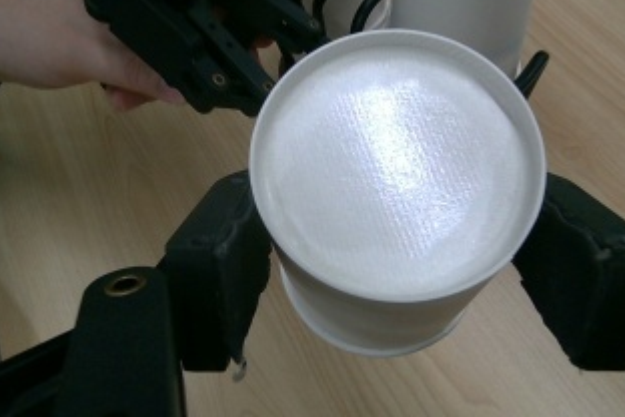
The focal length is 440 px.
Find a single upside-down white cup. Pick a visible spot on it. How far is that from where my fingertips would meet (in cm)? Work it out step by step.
Where the fingertips would meet: pixel (388, 201), depth ~ 11.2 cm
Single upside-down white cup: pixel (395, 177), depth ~ 8.4 cm
Ahead = object depth - fingertip depth = 8.4 - 11.2 = -2.8 cm
Right of the fingertips ~ -0.1 cm
Down from the fingertips ~ -0.6 cm
Total distance = sqrt(ahead**2 + right**2 + down**2) = sqrt((-2.8)**2 + (-0.1)**2 + (-0.6)**2) = 2.9 cm
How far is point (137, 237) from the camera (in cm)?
31.9
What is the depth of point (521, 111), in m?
0.085
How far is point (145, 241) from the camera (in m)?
0.317
